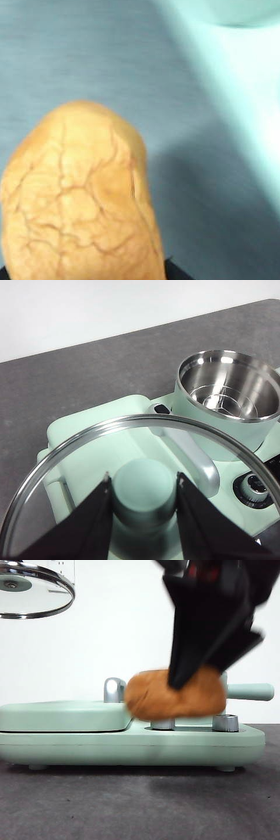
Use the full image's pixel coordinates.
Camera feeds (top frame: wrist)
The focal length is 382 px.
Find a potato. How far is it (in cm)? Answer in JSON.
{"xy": [81, 243], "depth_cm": 9.4}
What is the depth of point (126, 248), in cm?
9.7
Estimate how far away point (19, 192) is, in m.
0.102
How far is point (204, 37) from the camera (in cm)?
17.3
